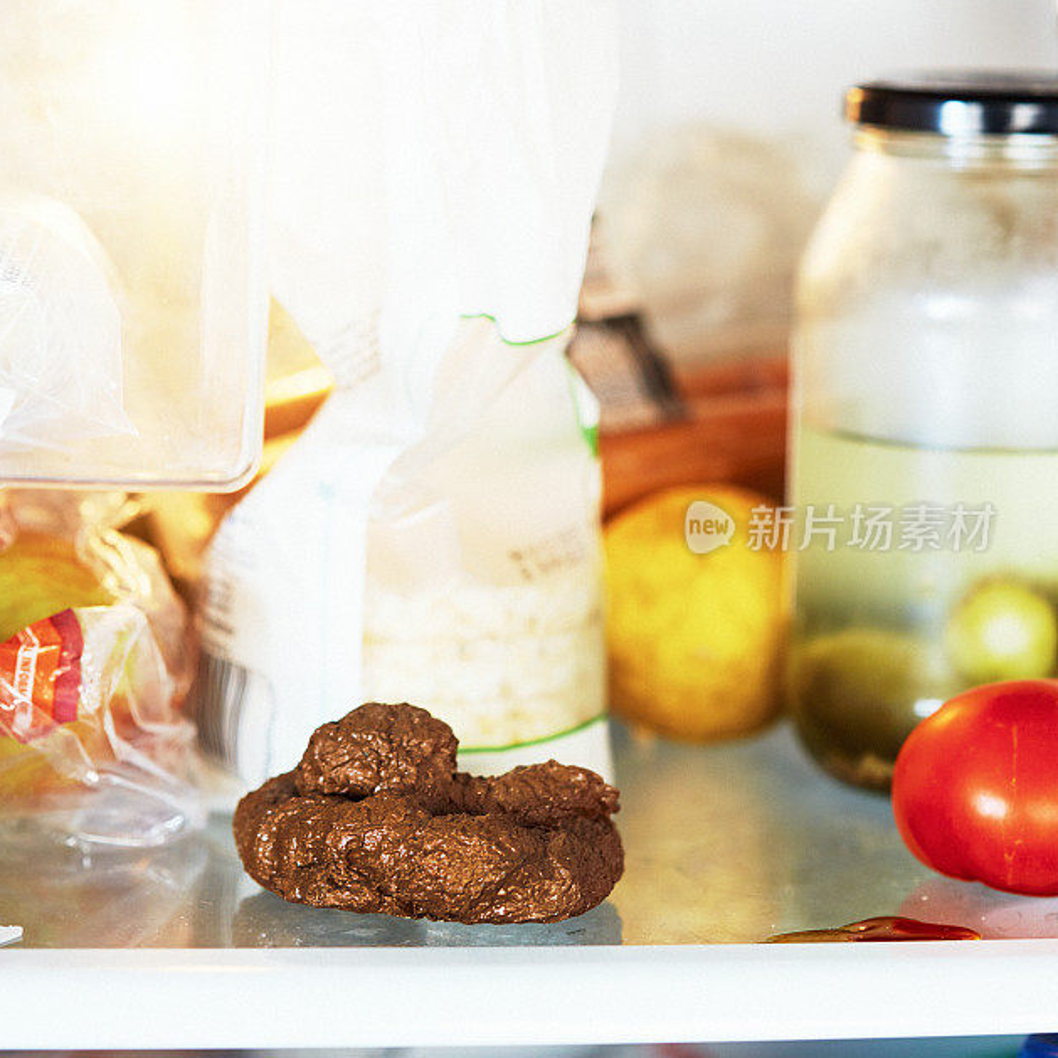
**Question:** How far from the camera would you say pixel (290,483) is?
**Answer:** approx. 74.4 cm

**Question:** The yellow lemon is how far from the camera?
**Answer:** approx. 84.4 cm

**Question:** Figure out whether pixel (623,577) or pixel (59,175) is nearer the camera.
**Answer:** pixel (59,175)

